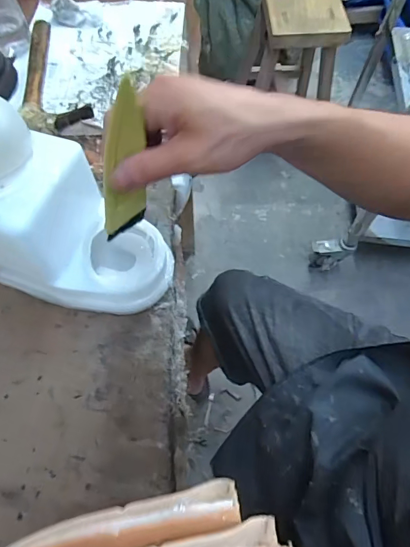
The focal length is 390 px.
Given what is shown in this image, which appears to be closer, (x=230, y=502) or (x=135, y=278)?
(x=230, y=502)

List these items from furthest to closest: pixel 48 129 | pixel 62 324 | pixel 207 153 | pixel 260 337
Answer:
pixel 260 337
pixel 48 129
pixel 62 324
pixel 207 153

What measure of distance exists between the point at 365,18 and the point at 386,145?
168.3cm

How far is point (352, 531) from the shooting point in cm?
40.7

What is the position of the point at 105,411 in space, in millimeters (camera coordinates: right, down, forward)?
(-84, 113, 333)

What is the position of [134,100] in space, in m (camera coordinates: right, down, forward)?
(-0.043, -0.105, 0.229)

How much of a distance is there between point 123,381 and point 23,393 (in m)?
0.086

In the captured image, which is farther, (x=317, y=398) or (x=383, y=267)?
(x=383, y=267)

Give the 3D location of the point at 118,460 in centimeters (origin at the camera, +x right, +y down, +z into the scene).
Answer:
(-6.8, 14.5, 31.8)

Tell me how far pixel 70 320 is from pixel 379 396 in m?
0.348

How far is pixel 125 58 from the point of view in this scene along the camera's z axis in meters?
0.533

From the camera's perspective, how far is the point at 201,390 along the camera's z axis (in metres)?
0.973

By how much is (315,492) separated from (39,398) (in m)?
0.318

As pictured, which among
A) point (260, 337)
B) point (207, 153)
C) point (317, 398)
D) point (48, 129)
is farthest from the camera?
point (260, 337)

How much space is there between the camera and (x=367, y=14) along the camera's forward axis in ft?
5.168

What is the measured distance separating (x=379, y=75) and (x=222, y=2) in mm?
680

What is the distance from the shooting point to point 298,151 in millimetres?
284

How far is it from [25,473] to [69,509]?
0.147ft

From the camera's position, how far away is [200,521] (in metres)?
0.158

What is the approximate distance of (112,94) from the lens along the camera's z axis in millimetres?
494

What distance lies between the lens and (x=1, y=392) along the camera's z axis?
0.336 meters

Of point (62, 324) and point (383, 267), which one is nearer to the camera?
point (62, 324)

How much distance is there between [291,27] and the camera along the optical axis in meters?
0.966
